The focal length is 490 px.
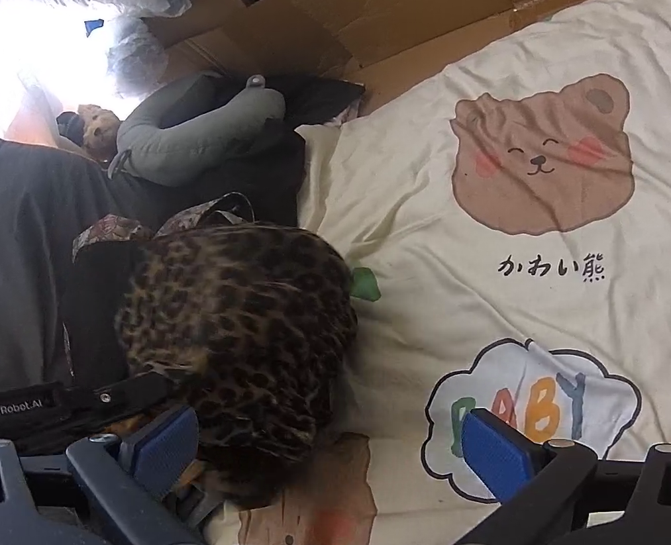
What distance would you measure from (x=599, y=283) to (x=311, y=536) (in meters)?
0.335

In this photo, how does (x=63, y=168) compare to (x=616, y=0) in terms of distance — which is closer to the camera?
(x=616, y=0)

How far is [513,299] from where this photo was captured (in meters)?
0.391

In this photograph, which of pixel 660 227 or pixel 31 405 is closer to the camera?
pixel 31 405

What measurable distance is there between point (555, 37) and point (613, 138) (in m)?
0.173

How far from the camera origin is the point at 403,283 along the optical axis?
0.488 metres

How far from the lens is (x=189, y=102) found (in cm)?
80.0

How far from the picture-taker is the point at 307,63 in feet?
2.633

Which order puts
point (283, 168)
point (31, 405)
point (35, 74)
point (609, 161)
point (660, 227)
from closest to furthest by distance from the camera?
point (31, 405), point (660, 227), point (609, 161), point (283, 168), point (35, 74)

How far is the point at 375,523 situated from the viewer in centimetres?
38.2

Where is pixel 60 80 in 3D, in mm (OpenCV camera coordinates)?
(-506, -362, 764)

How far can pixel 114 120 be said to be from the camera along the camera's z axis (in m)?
0.792

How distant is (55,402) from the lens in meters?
0.240

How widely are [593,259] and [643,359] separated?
9.2 cm

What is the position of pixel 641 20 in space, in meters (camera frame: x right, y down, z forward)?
(0.314, -0.265, 0.390)

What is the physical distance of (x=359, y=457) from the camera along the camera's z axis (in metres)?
0.429

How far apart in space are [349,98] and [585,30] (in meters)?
0.379

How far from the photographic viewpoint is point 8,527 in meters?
0.053

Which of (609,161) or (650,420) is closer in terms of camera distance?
(650,420)

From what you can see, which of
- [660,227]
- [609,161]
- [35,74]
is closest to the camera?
[660,227]

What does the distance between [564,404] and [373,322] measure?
221mm

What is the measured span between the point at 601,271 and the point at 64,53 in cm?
91.4

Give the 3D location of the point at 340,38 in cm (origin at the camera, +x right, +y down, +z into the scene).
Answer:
(0.8, -38.2, 74.4)
